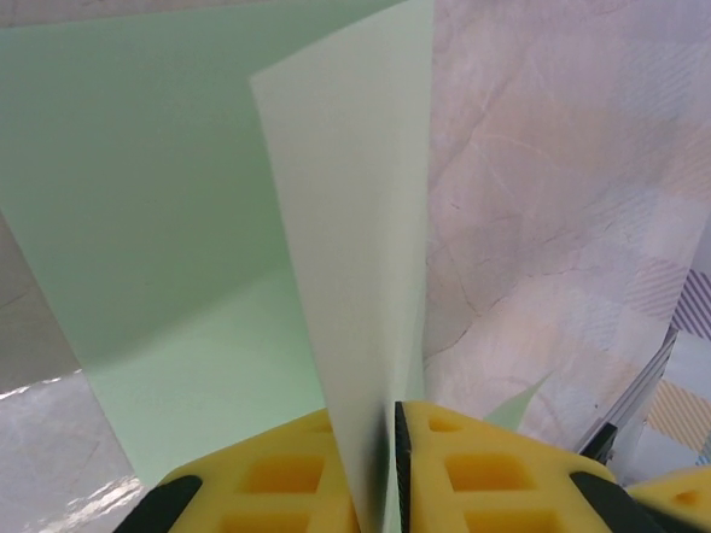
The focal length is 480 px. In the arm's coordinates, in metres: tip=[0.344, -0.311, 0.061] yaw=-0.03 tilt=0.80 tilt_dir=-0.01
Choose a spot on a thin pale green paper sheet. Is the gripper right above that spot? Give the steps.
Thin pale green paper sheet: pixel (138, 198)
Spot straight below the gripper: (265, 337)
Error right in the picture ~ -0.022 m
Error up in the picture ~ 0.042 m
Picture right, in the arm's axes = (cos(yaw), sin(yaw)) = (cos(-0.03), sin(-0.03)) = (1.000, -0.030)
Picture up, in the arm's axes = (-sin(yaw), cos(yaw)) = (0.030, 1.000)
Move = error right * picture right + error up * picture up = -0.022 * (1.000, -0.030) + 0.042 * (0.030, 1.000) = (-0.021, 0.043) m
Target = tip + move = (0.344, -0.311) + (-0.021, 0.043) = (0.323, -0.268) m
Distance to move = sqrt((-0.021)**2 + 0.043**2) = 0.048 m
Lined up (within 0.02 m)? 0.048 >= 0.02, so no
